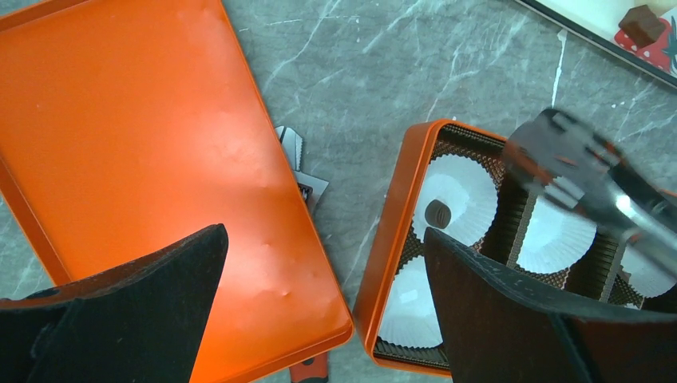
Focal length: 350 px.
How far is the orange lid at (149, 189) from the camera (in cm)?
26.6
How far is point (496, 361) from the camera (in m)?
0.081
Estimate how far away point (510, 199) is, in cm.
30.4
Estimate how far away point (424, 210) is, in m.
0.313
